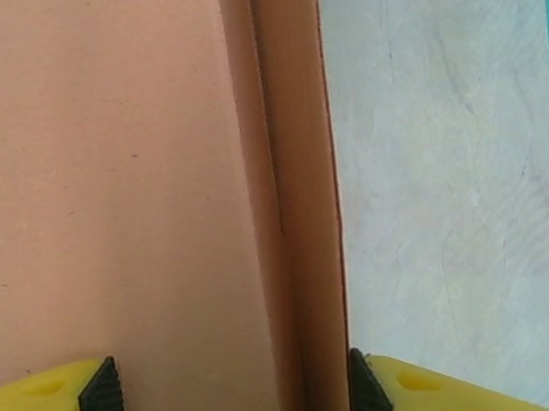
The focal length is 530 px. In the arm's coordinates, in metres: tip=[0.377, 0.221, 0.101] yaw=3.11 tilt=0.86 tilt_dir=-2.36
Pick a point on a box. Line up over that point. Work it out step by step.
Box: pixel (63, 140)
Where the gripper would land: (229, 387)
Gap right in the image ≈ -0.024 m
Gap up in the image ≈ 0.044 m
Image right, in the arm's axes = (cos(yaw), sin(yaw)) = (cos(3.11), sin(3.11)) = (-1.000, 0.032)
Image up, in the arm's axes = (-sin(yaw), cos(yaw)) = (-0.032, -1.000)
Move = gap right * image right + gap up * image up = -0.024 * (-1.000, 0.032) + 0.044 * (-0.032, -1.000) = (0.023, -0.045) m
Target = tip + move = (0.377, 0.221) + (0.023, -0.045) = (0.400, 0.176) m
Length of the move = sqrt(0.023^2 + (-0.045)^2) = 0.051 m
Already lined up (within 0.02 m)? 0.051 >= 0.02, so no
